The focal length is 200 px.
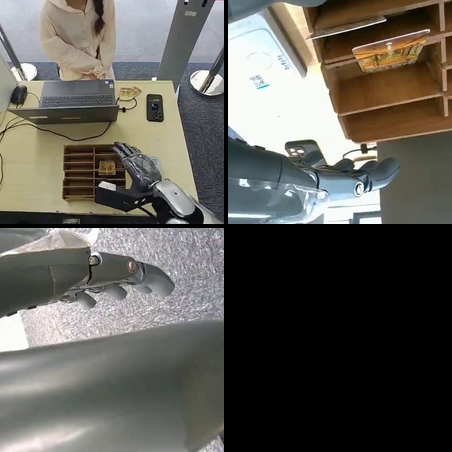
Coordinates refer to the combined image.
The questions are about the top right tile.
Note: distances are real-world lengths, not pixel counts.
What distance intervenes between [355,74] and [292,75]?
3.91 inches

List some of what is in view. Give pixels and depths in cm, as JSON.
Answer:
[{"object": "white sensor", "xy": [262, 75], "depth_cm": 28.3}]

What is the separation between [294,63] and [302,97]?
0.090 m

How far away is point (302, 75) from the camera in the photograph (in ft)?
0.941

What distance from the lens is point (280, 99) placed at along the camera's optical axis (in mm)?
356

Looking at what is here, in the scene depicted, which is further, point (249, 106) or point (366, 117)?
point (249, 106)

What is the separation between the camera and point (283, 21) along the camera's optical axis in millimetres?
253

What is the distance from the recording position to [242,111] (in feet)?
1.260

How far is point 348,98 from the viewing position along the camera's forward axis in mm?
212

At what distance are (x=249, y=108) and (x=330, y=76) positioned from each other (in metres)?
0.238

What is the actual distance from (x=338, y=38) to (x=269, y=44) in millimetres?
97

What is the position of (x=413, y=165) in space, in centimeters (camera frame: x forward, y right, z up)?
(30.9, 11.5, -8.4)

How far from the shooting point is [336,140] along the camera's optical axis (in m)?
0.461

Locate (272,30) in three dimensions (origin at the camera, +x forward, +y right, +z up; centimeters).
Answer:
(23.5, -7.8, 9.5)

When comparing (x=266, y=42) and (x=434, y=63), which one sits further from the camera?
(x=266, y=42)

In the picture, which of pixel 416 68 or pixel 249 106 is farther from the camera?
pixel 249 106

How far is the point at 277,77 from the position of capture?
28.6cm

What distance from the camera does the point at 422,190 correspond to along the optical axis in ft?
0.880
